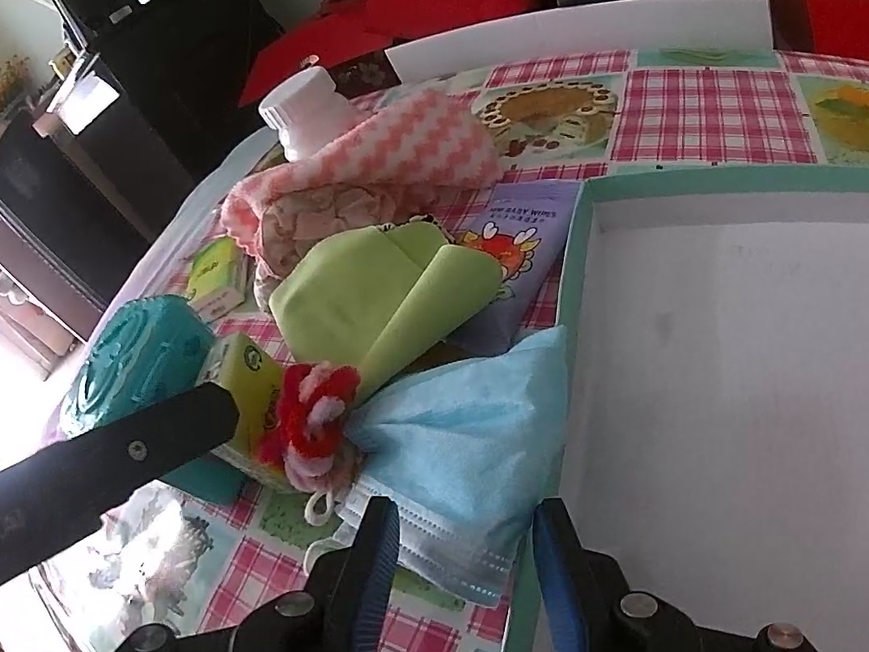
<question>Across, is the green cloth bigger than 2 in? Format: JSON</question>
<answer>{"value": true}</answer>
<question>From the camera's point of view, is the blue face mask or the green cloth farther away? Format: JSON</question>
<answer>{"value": "green cloth"}</answer>
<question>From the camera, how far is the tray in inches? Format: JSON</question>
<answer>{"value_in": 5.3}</answer>
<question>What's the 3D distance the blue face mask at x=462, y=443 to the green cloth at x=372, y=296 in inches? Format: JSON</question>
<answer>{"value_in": 4.3}</answer>
